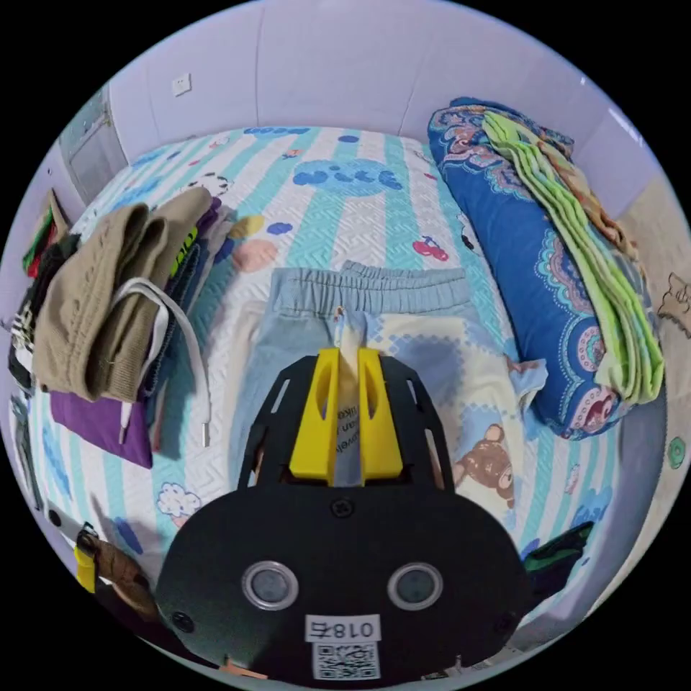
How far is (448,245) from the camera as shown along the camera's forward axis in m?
0.315

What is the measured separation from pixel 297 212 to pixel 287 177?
0.147 meters

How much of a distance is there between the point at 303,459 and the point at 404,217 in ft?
1.327

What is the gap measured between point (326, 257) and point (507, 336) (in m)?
0.308

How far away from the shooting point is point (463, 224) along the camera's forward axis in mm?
350

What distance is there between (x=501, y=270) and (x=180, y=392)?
50.0cm

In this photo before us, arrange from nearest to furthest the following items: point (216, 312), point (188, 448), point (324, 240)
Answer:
point (188, 448) → point (216, 312) → point (324, 240)

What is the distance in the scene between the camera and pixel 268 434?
0.069 metres

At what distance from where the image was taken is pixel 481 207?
0.286 meters

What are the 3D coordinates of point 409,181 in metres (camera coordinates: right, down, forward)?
(0.149, -0.406, 0.373)

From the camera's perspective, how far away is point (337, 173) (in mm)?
350

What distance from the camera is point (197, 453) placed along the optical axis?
17.6cm

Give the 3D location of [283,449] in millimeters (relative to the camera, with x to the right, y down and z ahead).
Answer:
(-22, 35, 65)

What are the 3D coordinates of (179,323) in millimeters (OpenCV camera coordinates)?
(-182, -30, 175)

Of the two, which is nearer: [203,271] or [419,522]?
[419,522]

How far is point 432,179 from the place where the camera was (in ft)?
1.293

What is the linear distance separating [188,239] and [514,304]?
466 mm

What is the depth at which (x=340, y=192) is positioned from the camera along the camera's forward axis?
0.326 metres

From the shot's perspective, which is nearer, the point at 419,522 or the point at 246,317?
the point at 419,522

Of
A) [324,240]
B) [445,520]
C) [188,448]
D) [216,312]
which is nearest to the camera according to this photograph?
[445,520]

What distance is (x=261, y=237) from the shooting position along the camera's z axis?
0.886ft

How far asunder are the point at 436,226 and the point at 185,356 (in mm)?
466

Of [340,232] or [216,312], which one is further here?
[340,232]
